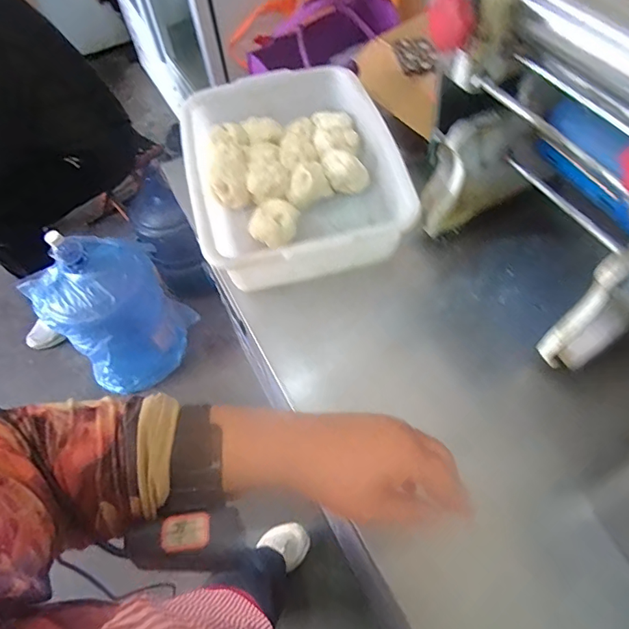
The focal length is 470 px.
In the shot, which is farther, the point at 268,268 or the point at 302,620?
the point at 302,620

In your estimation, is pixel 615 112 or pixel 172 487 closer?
pixel 172 487

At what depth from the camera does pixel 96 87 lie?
122.7cm

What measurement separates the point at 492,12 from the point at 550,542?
51.7 centimetres

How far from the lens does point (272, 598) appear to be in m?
0.98

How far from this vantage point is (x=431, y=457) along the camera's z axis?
0.31 meters

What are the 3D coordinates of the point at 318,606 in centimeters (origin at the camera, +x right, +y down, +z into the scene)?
(1.0, 68.6, 111.1)

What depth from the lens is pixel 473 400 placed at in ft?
1.95

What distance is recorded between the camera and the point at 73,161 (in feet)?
4.29

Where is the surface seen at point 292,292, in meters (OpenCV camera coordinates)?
(-0.040, -0.040, 0.868)

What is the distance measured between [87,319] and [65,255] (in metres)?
0.16

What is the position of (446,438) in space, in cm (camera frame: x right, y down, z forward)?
(16.7, 15.7, 60.1)

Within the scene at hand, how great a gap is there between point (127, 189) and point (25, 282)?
741mm

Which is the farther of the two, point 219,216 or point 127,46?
point 127,46

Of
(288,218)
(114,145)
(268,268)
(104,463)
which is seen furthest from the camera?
(114,145)

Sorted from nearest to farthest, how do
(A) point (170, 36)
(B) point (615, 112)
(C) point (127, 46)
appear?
1. (B) point (615, 112)
2. (A) point (170, 36)
3. (C) point (127, 46)

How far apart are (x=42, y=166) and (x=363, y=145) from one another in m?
0.98

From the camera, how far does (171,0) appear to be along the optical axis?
1.61 m

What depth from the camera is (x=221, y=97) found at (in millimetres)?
736

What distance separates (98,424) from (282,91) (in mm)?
620

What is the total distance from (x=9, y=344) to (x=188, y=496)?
64.97 inches

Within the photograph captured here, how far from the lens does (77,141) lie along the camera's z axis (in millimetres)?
1282

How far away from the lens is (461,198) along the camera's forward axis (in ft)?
1.98
